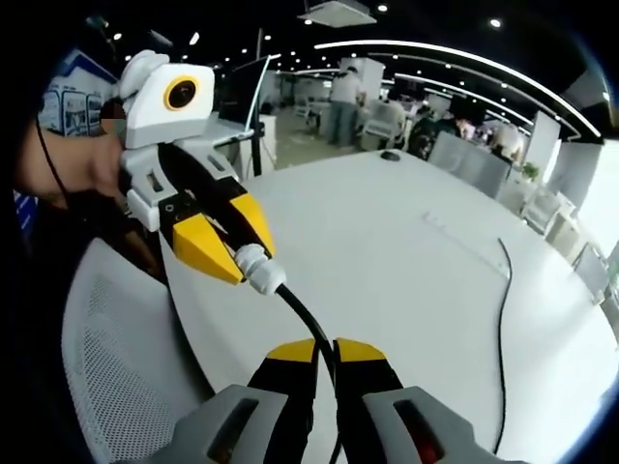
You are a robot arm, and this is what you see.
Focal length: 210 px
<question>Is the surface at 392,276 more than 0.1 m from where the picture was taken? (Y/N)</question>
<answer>Y</answer>
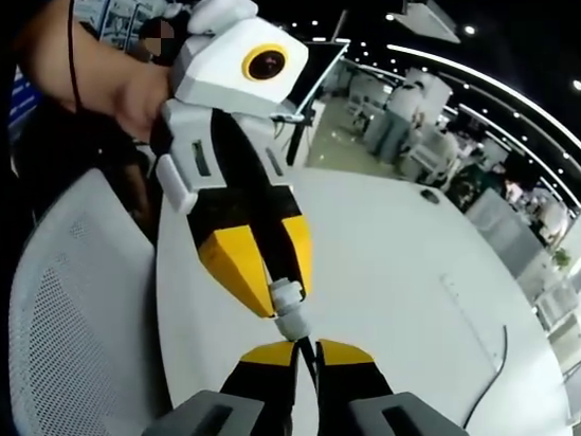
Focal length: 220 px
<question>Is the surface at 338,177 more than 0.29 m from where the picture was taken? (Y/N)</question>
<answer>Y</answer>
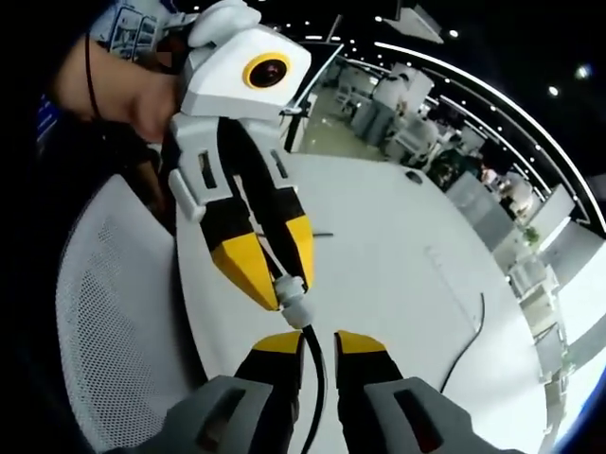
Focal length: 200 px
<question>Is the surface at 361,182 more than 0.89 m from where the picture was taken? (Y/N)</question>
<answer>N</answer>
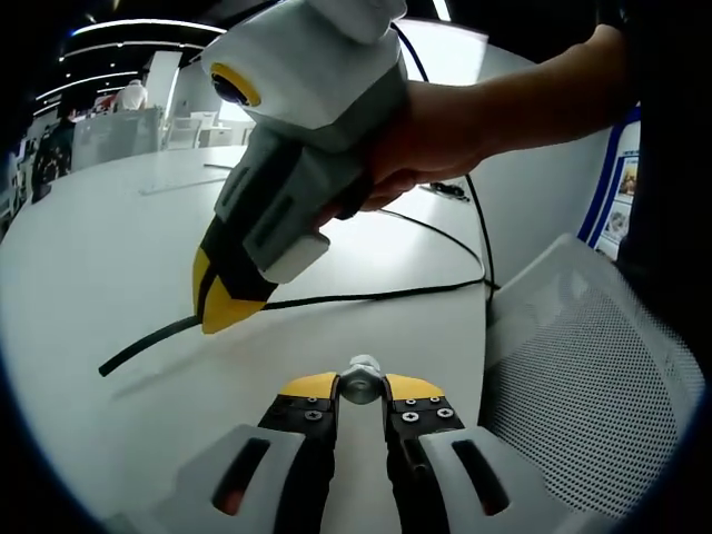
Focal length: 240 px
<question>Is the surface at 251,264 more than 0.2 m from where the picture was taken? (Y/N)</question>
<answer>N</answer>
